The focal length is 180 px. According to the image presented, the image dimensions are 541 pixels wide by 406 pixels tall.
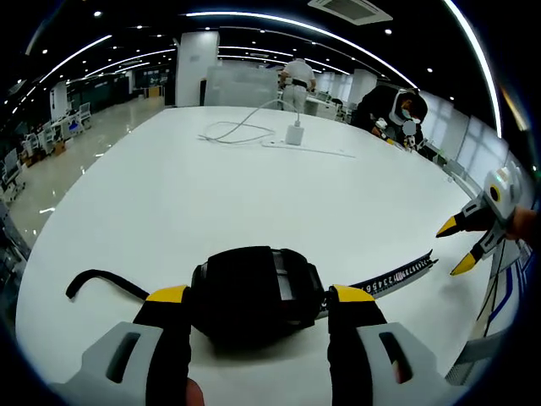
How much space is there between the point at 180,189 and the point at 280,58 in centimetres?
650.4

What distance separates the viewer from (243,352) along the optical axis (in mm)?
109

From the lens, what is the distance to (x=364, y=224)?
0.26 m

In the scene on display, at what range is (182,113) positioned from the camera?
2.177 ft

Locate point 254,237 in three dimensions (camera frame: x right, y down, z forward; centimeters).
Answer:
(-1.5, 3.6, 20.8)

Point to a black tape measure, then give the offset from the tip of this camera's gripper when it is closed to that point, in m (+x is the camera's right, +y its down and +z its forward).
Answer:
[256,294], offset (-0.008, -0.019, -0.042)

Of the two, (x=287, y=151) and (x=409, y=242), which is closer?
(x=409, y=242)

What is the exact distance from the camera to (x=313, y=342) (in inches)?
4.73

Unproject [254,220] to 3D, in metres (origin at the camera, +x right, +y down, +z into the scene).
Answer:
(-0.015, 0.018, 0.230)

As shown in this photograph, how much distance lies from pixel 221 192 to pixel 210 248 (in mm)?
103

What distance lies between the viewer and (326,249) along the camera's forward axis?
208 mm

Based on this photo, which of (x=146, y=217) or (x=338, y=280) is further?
(x=146, y=217)

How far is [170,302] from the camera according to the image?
77mm

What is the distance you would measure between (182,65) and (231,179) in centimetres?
470.9

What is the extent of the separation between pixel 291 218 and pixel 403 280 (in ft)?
0.59

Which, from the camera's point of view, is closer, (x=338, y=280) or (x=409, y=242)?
(x=338, y=280)

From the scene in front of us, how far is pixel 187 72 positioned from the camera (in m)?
3.13

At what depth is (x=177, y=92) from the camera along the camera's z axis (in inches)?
134.51
